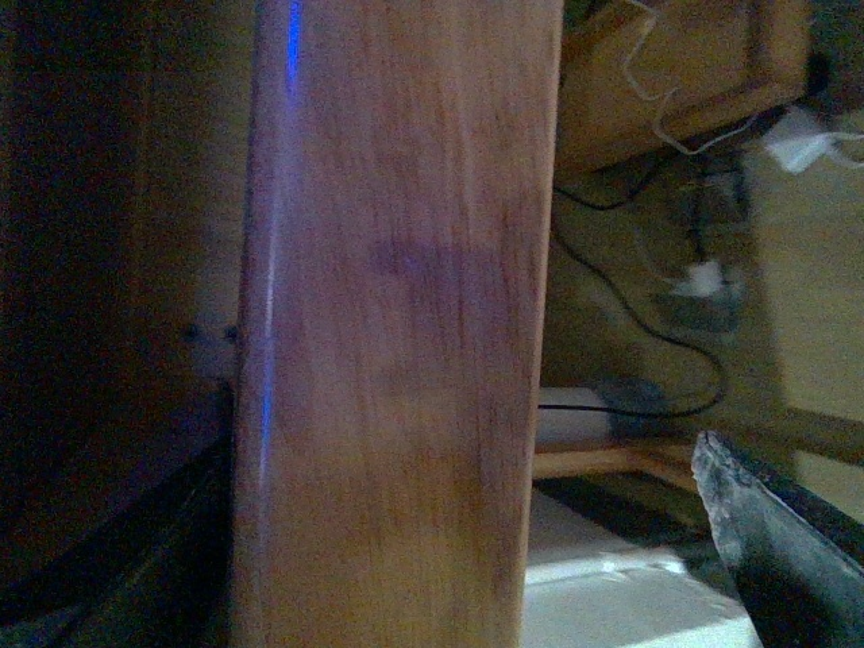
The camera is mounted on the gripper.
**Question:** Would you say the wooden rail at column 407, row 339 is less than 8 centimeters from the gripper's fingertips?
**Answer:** Yes.

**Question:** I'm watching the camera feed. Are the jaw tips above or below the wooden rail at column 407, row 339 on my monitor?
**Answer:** Below.

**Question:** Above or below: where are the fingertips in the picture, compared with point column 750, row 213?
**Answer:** Below.

